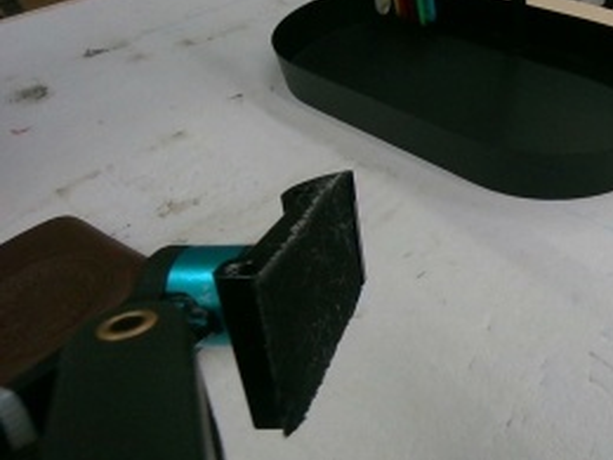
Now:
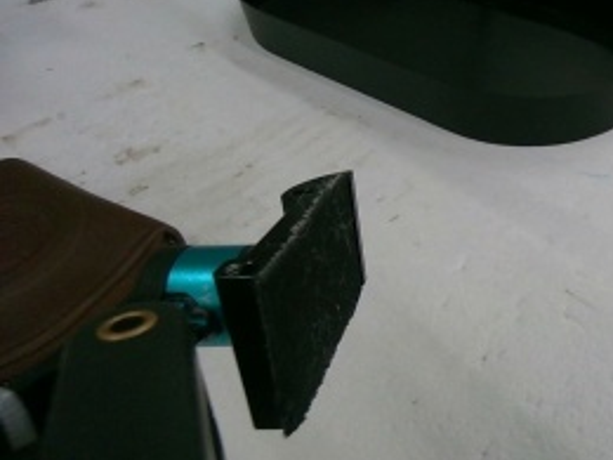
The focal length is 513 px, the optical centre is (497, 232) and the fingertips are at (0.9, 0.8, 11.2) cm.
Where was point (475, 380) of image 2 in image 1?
[499, 447]
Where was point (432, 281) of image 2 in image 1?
[458, 341]
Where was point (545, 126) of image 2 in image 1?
[570, 179]
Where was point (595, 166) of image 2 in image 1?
out of view
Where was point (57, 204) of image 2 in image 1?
[104, 262]
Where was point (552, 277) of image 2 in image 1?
[577, 338]
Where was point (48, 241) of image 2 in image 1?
[95, 301]
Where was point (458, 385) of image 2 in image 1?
[482, 452]
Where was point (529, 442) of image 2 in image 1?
out of view
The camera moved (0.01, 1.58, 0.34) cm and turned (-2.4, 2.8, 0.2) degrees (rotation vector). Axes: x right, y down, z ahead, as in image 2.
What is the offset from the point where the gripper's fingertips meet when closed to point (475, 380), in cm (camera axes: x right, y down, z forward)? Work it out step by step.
Same point in image 1: (499, 447)
Lens distortion: small
Corrected for the turn = (499, 447) rotated by (2.4, -2.8, -0.2) degrees = (475, 422)
Disparity in y = 422 - 380 = 42 px
Pixels from centre = 422 - 232 = 190 px
Depth = (focal length * move down - pixels from centre * move ahead) / disparity = (513 * 1.58 - 190 * 0.34) / 42 = (810.54 - 64.6) / 42 = 745.94 / 42 = 17.8 cm
Right of the camera = (x - centre x) * depth / focal length = (475 - 497) * 17.8 / 513 = -0.8 cm
Down from the camera = (y - centre y) * depth / focal length = (380 - 232) * 17.8 / 513 = 5.1 cm
Offset = (right, down, depth) - fingertips = (-0.8, 5.1, 17.8) - (0.9, 0.8, 11.2) = (-1.7, 4.3, 6.6) cm
Between the fingers? no
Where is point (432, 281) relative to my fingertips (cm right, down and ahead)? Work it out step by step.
Same point in image 1: (458, 341)
Lens distortion: small
Corrected for the turn = (458, 341) rotated by (2.4, -2.8, -0.2) degrees = (433, 319)
Disparity in y = 319 - 281 = 38 px
Pixels from centre = 319 - 232 = 87 px
Depth = (focal length * move down - pixels from centre * move ahead) / disparity = (513 * 1.58 - 87 * 0.34) / 38 = (810.54 - 29.58) / 38 = 780.96 / 38 = 20.6 cm
Right of the camera = (x - centre x) * depth / focal length = (432 - 497) * 20.6 / 513 = -2.6 cm
Down from the camera = (y - centre y) * depth / focal length = (281 - 232) * 20.6 / 513 = 2.0 cm
Offset = (right, down, depth) - fingertips = (-2.6, 2.0, 20.6) - (0.9, 0.8, 11.2) = (-3.5, 1.2, 9.4) cm
Between the fingers? no
